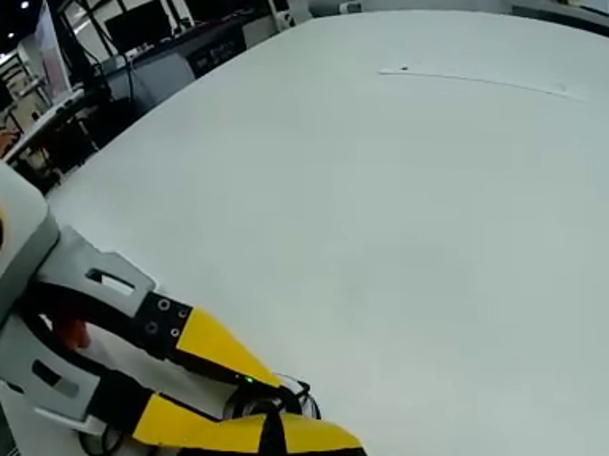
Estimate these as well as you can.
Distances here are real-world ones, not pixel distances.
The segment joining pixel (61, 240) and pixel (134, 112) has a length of 253.8 cm.
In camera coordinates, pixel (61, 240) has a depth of 13.2 cm.
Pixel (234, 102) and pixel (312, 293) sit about 38.4 cm from each other.
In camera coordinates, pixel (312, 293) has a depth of 19.2 cm.
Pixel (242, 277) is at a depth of 21.4 cm.
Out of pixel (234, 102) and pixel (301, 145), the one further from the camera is pixel (234, 102).
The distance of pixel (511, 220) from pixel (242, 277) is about 18.3 cm.
